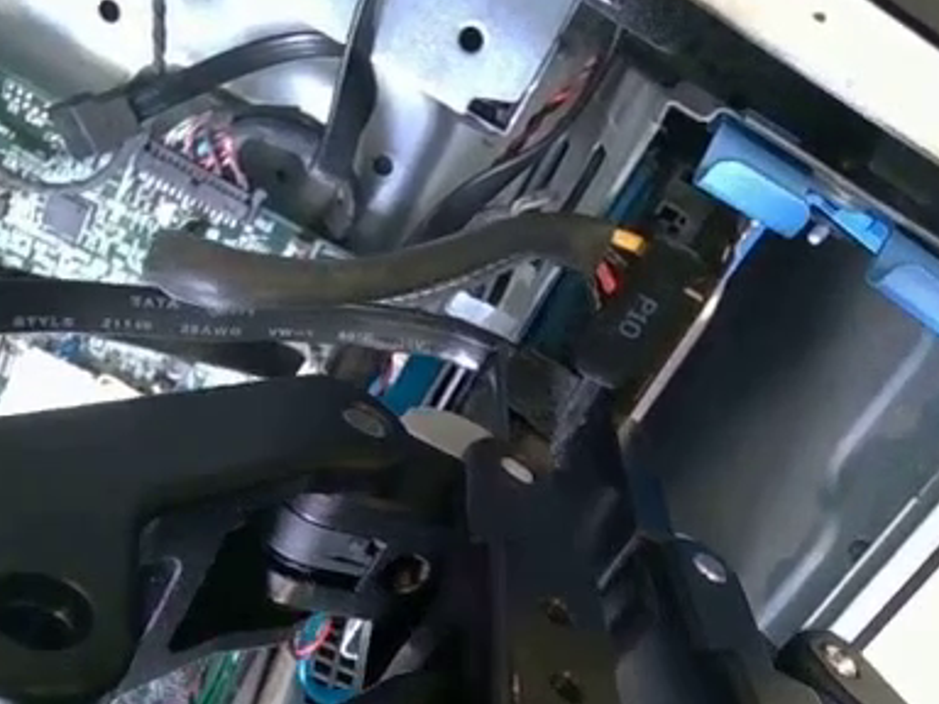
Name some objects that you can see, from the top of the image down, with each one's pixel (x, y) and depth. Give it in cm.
- black sleeved cable: [155, 96]; 24.0 cm
- black sleeved cable: [284, 128]; 25.7 cm
- blue plastic latch: [737, 169]; 13.2 cm
- black sleeved cable: [558, 231]; 13.6 cm
- blue plastic latch: [871, 231]; 14.7 cm

